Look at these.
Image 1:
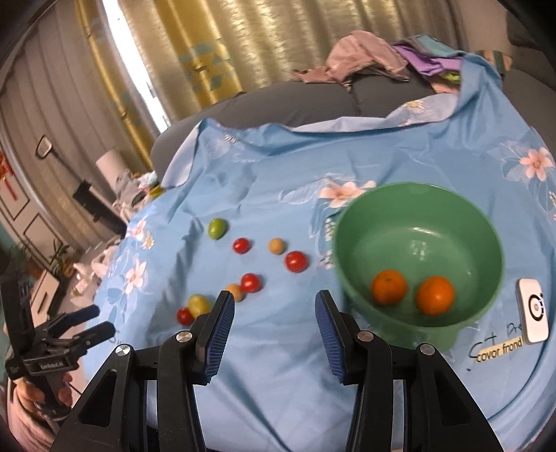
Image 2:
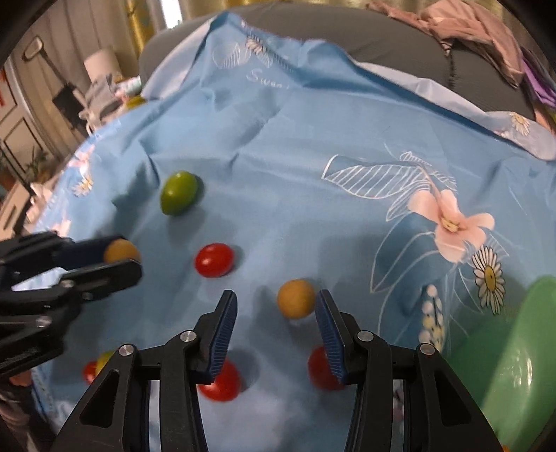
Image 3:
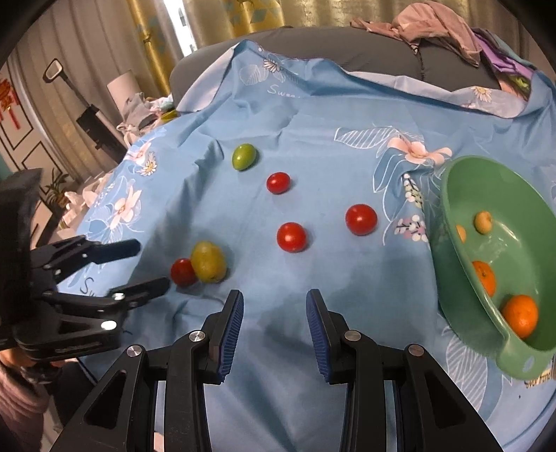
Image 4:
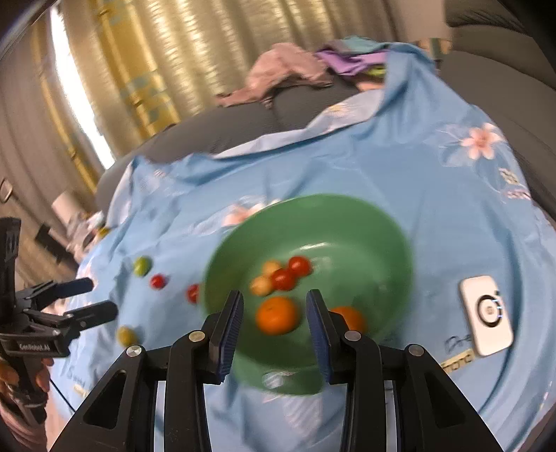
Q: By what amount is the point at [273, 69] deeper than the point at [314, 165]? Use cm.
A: 7.3 centimetres
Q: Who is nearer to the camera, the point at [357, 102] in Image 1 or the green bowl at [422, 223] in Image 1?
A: the green bowl at [422, 223] in Image 1
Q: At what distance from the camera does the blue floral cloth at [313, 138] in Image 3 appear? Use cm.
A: 29.7 centimetres
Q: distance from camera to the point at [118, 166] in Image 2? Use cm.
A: 23.2 centimetres
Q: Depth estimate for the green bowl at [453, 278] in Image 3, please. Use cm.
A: 10.9 centimetres
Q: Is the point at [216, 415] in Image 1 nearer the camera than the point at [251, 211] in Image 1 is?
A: yes
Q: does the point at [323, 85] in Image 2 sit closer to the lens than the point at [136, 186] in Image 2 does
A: no
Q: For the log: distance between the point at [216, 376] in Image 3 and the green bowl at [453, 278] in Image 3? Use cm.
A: 15.1 centimetres
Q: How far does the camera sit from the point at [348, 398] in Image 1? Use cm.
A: 14.9 centimetres
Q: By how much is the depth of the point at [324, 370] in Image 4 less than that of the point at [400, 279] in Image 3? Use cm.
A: 8.3 centimetres
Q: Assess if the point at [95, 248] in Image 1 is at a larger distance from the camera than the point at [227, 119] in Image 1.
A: yes
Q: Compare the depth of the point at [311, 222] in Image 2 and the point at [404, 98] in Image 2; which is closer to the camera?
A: the point at [311, 222] in Image 2
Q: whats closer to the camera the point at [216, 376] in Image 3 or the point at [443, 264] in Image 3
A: the point at [216, 376] in Image 3
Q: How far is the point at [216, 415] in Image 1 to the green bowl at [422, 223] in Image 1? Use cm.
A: 36.8 centimetres
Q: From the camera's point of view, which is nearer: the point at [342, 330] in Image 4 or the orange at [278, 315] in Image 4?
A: the point at [342, 330] in Image 4
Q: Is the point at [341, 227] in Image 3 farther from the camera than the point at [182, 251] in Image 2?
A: yes
